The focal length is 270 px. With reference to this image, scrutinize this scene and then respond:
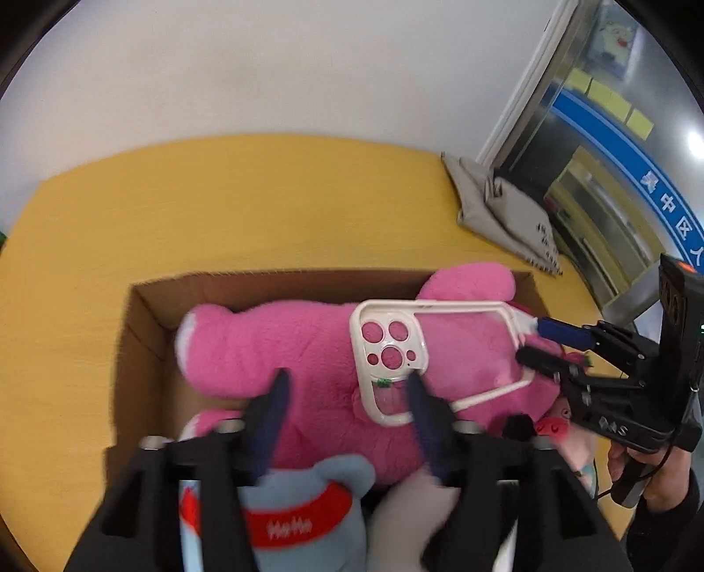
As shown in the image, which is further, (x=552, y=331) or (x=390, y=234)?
(x=390, y=234)

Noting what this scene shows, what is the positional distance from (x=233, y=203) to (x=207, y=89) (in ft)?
0.988

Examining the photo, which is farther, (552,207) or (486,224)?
(552,207)

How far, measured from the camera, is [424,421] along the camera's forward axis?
8.4 cm

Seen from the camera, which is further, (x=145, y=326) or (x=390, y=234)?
(x=390, y=234)

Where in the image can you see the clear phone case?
(423, 351)

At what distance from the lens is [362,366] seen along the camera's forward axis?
6.49 inches

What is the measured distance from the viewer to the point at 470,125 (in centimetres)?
61.3

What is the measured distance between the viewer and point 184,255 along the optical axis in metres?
0.294

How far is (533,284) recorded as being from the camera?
32.2 centimetres

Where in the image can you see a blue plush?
(307, 506)

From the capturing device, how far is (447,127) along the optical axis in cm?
61.1

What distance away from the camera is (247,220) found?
35.5cm

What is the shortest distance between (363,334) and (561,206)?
89.1 cm

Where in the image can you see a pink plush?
[307,351]

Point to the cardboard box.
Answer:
(145, 317)

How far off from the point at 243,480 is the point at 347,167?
55.1 cm

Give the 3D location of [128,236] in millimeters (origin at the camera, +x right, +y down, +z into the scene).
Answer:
(-313, -91, 284)

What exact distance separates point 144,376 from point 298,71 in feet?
1.919

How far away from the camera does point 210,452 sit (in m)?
0.062

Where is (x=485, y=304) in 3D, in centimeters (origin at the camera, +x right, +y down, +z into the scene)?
(12.5, 0.4, 22.4)
